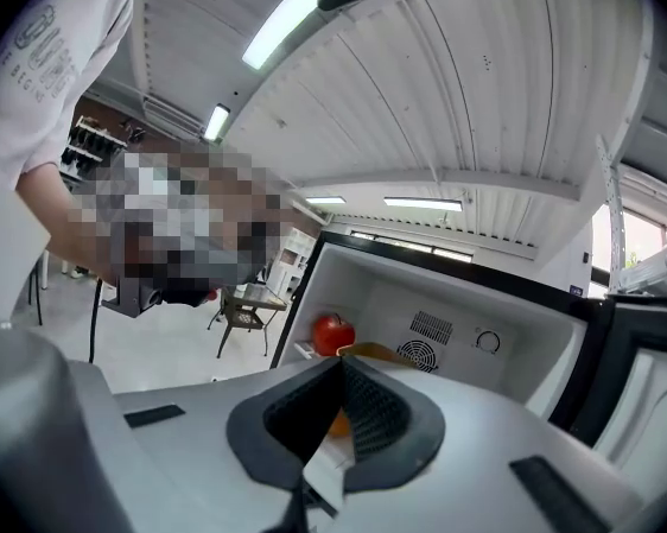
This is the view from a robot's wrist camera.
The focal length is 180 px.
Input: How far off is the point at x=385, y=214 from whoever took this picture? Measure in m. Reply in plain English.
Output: The point at x=385, y=214 sits 3.92 meters from the camera.
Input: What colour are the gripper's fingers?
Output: The gripper's fingers are black.
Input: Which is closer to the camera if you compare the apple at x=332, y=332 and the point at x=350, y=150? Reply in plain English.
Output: Measured from the camera, the closer of the apple at x=332, y=332 and the point at x=350, y=150 is the apple at x=332, y=332.
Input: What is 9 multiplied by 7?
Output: 9 multiplied by 7 is 63.
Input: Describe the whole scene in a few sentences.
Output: A gripper is in front of an open, white-lined compartment that holds a red fruit and some other items. A person in a light shirt stands on the left, with part of the picture blurred out beside them. Behind them is a bright room with a pale ribbed ceiling, strip lights and a small table.
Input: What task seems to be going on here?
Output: The gripper seems to be putting food into a small fridge or taking it out.
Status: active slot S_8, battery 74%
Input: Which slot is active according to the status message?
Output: Slot S_8
